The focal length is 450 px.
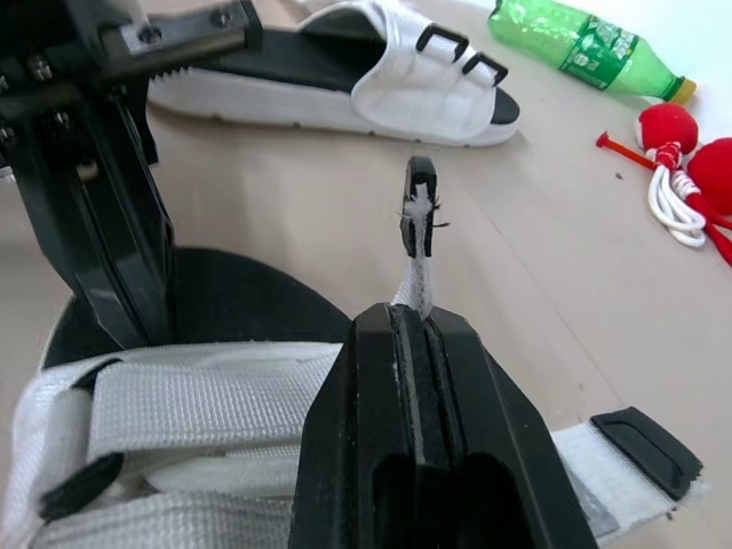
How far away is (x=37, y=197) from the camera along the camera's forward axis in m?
0.115

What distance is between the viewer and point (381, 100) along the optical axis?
25.7cm

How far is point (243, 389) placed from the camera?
93mm

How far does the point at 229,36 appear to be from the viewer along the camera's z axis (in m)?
0.120

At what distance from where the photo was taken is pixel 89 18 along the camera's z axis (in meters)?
0.115

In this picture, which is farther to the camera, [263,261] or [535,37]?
[535,37]

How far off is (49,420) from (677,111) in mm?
502

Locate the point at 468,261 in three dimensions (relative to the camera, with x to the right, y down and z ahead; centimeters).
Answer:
(5.0, -0.8, 22.4)

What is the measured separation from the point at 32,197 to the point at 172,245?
0.036 m

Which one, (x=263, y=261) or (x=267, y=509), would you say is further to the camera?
(x=263, y=261)

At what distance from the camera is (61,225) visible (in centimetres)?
11.5

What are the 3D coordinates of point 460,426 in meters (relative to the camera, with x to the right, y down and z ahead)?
(0.012, 0.020, 0.059)

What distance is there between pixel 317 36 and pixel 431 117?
0.086 meters

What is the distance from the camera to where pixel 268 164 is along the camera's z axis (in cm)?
22.8

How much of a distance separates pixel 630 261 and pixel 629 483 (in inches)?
9.16

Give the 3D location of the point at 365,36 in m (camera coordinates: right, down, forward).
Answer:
(-0.001, -0.142, 0.262)

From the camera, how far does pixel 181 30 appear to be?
118mm

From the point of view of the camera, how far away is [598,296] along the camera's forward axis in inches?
9.33

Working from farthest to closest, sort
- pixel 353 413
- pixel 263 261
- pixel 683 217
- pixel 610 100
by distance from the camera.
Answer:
pixel 610 100
pixel 683 217
pixel 263 261
pixel 353 413

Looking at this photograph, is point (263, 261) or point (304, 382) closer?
point (304, 382)

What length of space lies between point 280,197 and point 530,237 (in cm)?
14.1

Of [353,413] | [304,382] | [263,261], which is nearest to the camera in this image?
[353,413]

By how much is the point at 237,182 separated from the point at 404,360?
0.168 m
